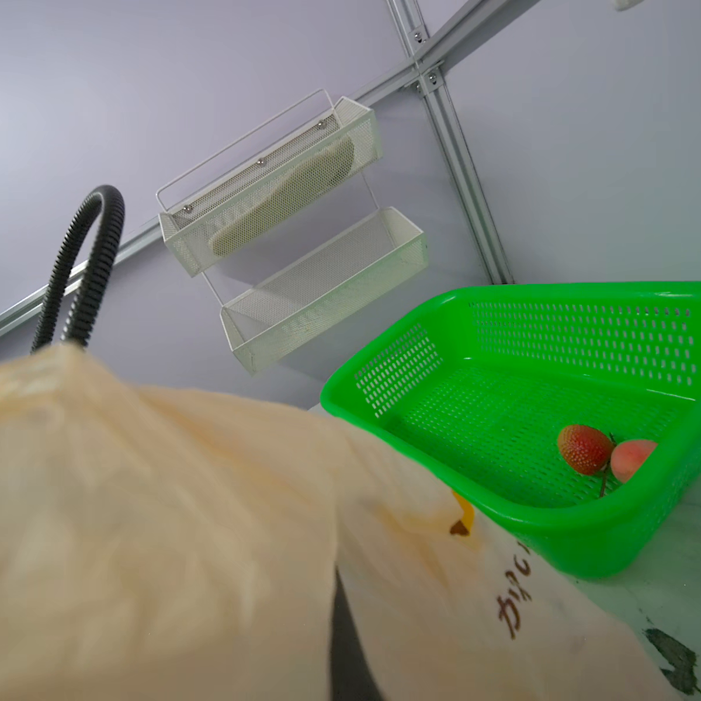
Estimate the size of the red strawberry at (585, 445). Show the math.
True size ≈ 3.7 cm
Edges: (568, 463), (600, 431)
Size in pixels = √((600 - 568)² + (463 - 431)²) = 45 px
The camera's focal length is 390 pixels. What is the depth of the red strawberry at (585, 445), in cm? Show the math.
Distance from the camera = focal length · true size / size in pixels = 390 · 3.7 / 45 = 32.1 cm
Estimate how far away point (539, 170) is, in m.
0.552
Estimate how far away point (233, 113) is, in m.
0.637
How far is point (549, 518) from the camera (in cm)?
23.2
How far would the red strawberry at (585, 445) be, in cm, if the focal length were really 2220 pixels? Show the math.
Distance from the camera = focal length · true size / size in pixels = 2220 · 3.7 / 45 = 182.5 cm
